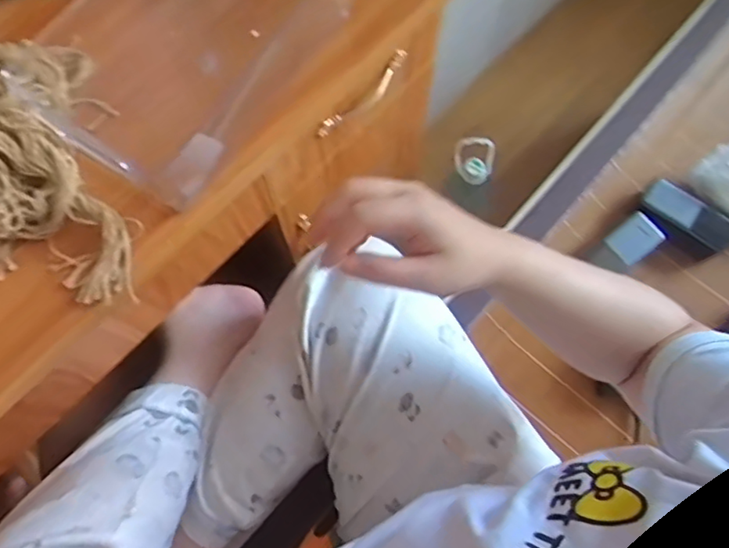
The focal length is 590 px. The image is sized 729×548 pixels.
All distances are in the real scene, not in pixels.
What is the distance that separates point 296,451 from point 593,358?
31.6 centimetres

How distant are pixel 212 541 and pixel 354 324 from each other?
28.6cm

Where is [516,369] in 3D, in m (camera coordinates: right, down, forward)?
(0.200, 0.126, 0.774)

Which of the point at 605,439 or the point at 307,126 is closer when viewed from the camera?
the point at 307,126

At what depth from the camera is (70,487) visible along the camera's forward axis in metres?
0.56

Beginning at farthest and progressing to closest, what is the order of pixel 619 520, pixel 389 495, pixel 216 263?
1. pixel 216 263
2. pixel 389 495
3. pixel 619 520

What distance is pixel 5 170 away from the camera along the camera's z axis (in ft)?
1.48

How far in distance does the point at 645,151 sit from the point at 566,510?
2.033 feet

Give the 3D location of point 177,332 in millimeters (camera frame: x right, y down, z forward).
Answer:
(-226, 70, 719)

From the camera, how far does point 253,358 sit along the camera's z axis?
64.1 cm

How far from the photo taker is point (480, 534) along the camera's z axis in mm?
382

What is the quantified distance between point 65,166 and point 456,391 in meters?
0.41

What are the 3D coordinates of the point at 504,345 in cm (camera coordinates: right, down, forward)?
(18.3, 9.3, 76.8)

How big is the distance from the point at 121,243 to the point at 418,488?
0.36 m

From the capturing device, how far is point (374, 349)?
0.59 m

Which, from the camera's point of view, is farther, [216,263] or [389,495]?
[216,263]

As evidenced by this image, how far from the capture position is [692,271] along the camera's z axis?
0.80m

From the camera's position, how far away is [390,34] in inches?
24.16

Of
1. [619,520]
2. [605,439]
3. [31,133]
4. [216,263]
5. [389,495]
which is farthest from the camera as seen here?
[605,439]

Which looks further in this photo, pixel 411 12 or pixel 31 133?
pixel 411 12

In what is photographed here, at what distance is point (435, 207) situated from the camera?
15.60 inches

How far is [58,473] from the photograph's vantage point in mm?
583

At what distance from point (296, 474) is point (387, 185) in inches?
14.92
